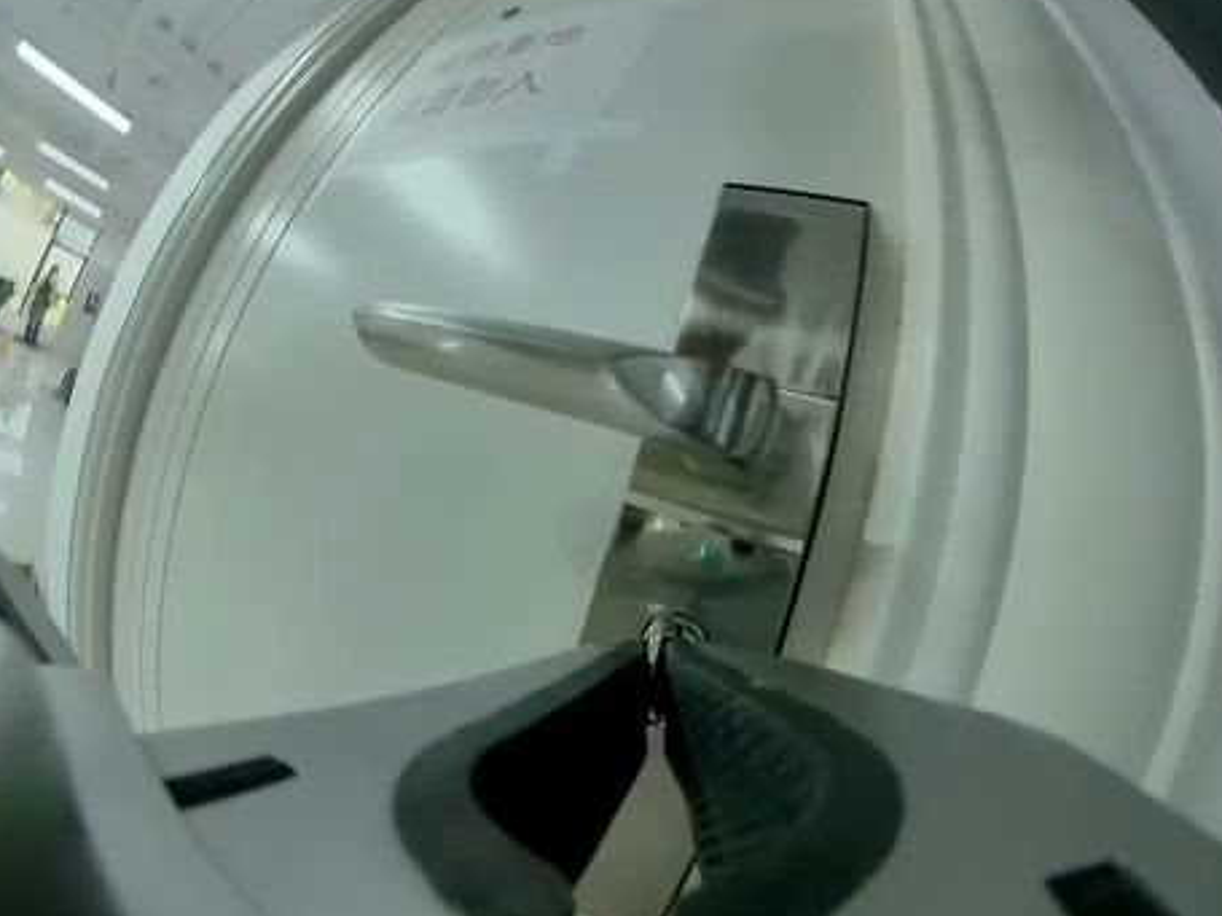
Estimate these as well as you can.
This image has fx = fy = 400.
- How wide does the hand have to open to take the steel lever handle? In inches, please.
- 0.8 inches.
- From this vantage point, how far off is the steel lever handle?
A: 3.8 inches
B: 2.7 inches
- A: 3.8 inches
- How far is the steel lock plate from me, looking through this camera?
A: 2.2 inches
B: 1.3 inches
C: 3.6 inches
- C: 3.6 inches
